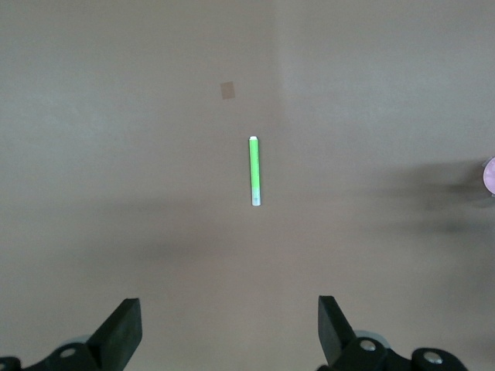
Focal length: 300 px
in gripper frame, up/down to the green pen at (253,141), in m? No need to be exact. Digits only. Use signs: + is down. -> -0.12
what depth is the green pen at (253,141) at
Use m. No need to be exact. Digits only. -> 0.57
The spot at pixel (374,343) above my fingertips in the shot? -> no
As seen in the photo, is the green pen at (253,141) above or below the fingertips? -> above
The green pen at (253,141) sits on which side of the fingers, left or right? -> right
